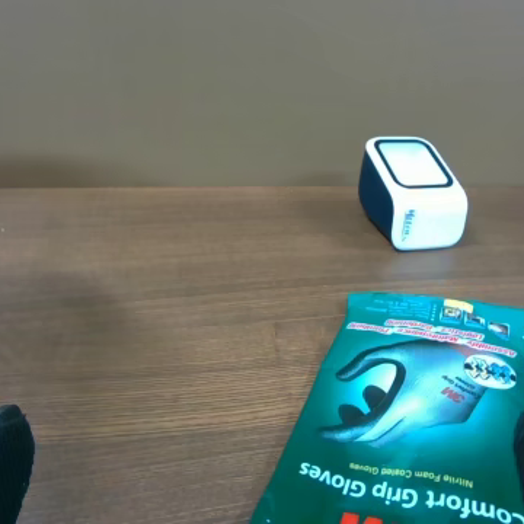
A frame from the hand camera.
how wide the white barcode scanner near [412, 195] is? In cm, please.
~11.5 cm
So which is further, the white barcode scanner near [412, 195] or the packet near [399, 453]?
the white barcode scanner
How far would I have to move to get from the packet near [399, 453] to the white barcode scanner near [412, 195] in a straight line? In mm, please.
~289 mm
